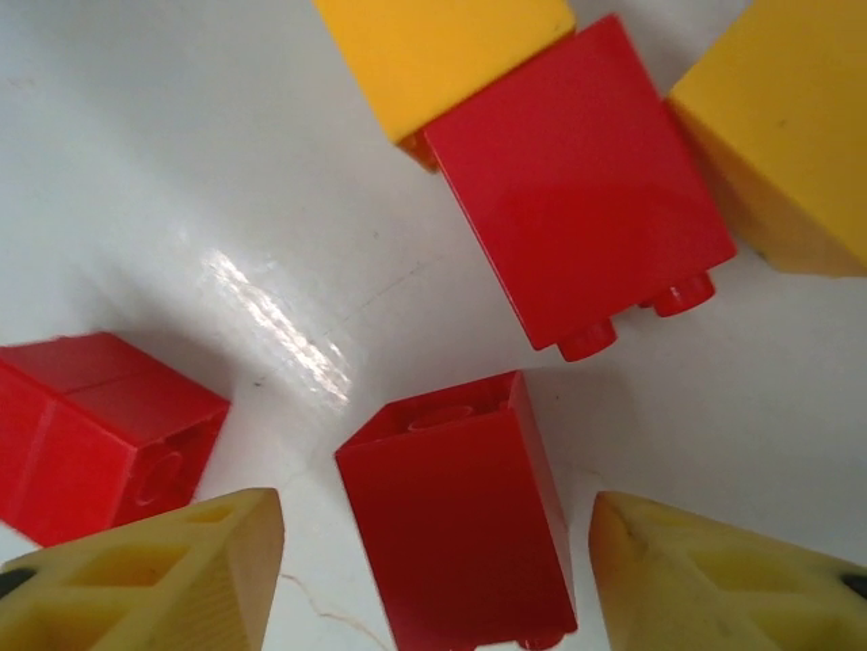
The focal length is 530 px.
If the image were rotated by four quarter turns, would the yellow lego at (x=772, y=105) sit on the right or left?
right
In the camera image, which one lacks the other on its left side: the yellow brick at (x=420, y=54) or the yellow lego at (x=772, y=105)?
the yellow brick
